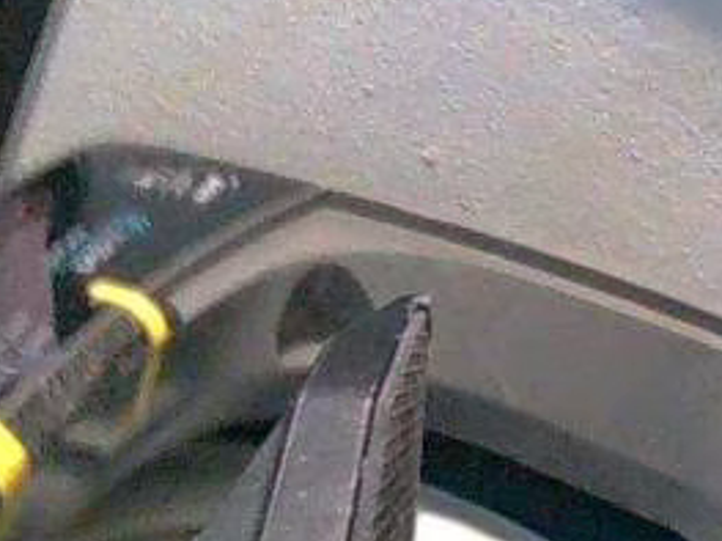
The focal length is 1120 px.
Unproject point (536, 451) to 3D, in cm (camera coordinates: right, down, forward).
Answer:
(8.0, 8.1, 50.2)

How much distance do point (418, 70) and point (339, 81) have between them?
0.044m

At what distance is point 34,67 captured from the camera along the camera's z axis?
23.85 inches

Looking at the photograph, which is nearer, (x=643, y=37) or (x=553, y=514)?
(x=553, y=514)

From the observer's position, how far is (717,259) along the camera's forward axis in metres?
0.626

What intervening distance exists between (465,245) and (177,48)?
0.239 meters

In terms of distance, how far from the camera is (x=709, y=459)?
1.591 ft

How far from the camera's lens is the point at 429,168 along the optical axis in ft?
2.097

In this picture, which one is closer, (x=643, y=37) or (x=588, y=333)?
(x=588, y=333)

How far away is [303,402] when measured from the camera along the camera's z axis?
0.093 meters

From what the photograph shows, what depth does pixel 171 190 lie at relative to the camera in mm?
450

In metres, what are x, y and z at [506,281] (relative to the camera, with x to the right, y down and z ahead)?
(0.063, 0.004, 0.473)

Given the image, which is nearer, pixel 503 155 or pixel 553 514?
pixel 553 514

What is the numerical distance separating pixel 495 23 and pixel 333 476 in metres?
0.541

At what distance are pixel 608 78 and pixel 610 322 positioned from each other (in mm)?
183

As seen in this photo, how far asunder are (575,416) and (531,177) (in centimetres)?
18.0

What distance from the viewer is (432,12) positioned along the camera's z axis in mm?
596

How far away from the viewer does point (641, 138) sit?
0.611 meters

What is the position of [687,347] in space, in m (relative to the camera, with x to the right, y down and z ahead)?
(0.141, 0.033, 0.471)

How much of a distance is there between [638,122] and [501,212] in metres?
0.095

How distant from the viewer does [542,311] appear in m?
0.478
